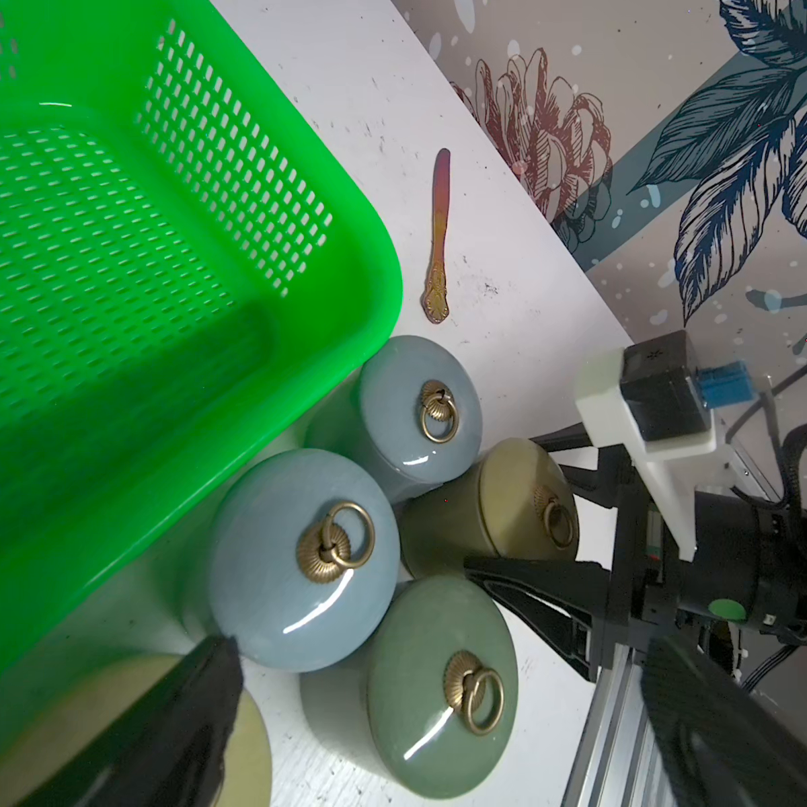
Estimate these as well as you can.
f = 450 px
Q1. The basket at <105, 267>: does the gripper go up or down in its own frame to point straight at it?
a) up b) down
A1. a

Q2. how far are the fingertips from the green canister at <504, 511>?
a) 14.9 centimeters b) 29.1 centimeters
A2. a

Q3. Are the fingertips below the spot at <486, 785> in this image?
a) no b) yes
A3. a

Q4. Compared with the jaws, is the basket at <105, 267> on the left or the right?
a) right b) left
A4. b

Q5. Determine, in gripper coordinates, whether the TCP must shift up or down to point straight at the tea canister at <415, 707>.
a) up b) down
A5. b

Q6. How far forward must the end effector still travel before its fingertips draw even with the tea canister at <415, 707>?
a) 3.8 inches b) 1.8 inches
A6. b

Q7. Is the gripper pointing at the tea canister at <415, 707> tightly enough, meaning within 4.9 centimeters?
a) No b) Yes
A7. a

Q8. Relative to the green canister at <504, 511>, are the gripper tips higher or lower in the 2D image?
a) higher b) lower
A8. b

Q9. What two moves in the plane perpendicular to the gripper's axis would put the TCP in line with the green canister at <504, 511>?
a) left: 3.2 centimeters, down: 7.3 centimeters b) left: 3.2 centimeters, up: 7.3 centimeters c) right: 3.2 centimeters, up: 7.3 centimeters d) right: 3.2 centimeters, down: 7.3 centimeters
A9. d

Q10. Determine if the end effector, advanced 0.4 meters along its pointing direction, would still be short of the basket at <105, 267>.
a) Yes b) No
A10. b

